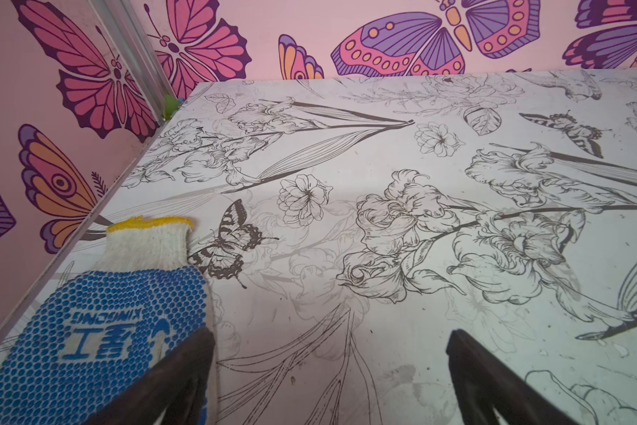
distance camera to the blue dotted work glove near (x=100, y=330): 16.0 cm
the blue dotted work glove near (x=100, y=330) L-R distance from jaws: left 15.6 cm
